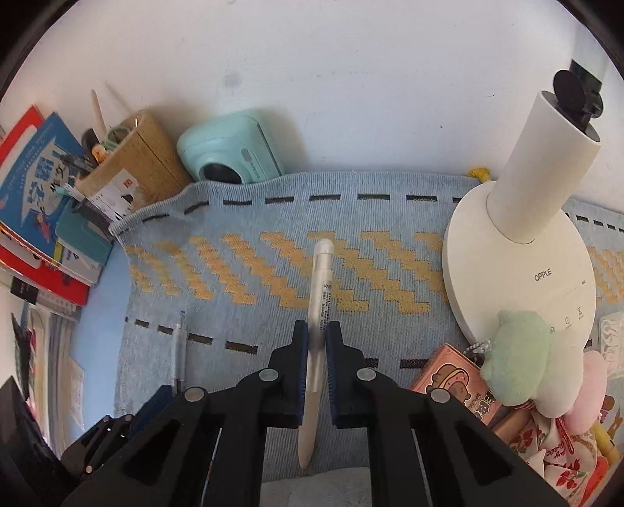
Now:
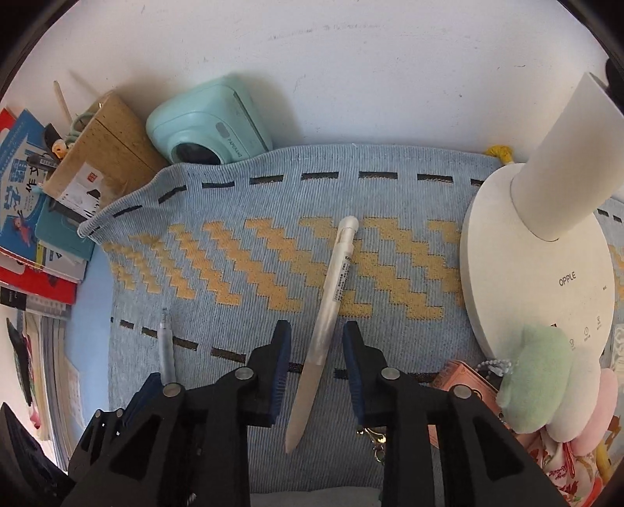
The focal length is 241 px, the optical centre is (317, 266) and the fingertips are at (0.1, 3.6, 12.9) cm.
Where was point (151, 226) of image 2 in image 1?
[174, 235]
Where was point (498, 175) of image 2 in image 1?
[475, 191]
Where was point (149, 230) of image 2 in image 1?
[172, 239]
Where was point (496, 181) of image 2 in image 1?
[473, 196]
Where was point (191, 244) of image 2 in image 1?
[211, 253]
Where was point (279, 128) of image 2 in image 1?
[291, 156]
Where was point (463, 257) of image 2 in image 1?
[444, 261]
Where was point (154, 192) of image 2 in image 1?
[181, 204]
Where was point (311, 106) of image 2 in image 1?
[318, 138]
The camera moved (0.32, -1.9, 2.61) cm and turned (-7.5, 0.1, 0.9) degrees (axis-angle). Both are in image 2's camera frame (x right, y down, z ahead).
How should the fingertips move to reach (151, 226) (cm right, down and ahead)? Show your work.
In image 1: (174, 235)
Lens distortion: too large to triangulate
Estimated depth ≈ 16.3 cm
Right of the camera ≈ -13.7 cm
Down from the camera ≈ -3.3 cm
Offset = (right, down, depth) − fingertips = (-13.7, -3.3, 16.3) − (0.1, 3.6, 12.9) = (-13.8, -6.9, 3.4) cm
Between the fingers? no
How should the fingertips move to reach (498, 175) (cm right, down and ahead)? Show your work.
In image 1: (475, 191)
Lens distortion: too large to triangulate
Estimated depth ≈ 11.4 cm
Right of the camera ≈ 11.7 cm
Down from the camera ≈ -5.9 cm
Offset = (right, down, depth) − fingertips = (11.7, -5.9, 11.4) − (0.1, 3.6, 12.9) = (11.6, -9.5, -1.5) cm
Between the fingers? no
